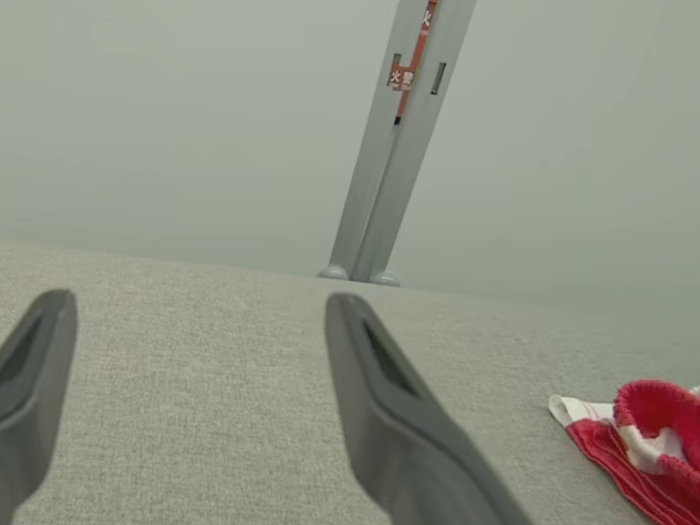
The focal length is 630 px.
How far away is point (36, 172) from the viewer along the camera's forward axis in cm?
67.4

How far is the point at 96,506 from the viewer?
232 millimetres

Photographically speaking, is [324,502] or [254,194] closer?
[324,502]

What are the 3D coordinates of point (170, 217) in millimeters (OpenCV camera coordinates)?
(-214, -56, 738)

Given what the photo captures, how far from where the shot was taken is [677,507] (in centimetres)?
31.7

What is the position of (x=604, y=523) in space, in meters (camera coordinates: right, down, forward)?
(0.110, 0.117, 0.313)

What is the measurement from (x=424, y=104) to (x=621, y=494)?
508 mm

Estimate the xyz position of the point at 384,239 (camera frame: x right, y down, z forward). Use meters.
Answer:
(0.039, -0.029, 0.819)

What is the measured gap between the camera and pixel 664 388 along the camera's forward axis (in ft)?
1.092

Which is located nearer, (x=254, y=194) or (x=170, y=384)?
(x=170, y=384)

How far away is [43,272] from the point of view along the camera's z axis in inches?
15.11

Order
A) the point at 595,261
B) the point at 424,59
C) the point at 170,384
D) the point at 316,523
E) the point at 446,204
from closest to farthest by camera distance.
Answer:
1. the point at 316,523
2. the point at 170,384
3. the point at 424,59
4. the point at 446,204
5. the point at 595,261

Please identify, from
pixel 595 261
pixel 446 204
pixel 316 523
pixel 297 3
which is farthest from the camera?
pixel 595 261

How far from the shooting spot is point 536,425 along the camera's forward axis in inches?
14.45

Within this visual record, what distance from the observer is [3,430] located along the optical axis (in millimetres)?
70

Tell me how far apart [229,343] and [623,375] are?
0.845 feet

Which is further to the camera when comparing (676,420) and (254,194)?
(254,194)

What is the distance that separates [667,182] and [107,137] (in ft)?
2.180

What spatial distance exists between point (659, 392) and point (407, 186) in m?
0.487

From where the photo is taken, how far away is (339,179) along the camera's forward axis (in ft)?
2.515

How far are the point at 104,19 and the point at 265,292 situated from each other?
38.5 centimetres

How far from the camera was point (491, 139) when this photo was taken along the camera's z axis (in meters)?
0.788
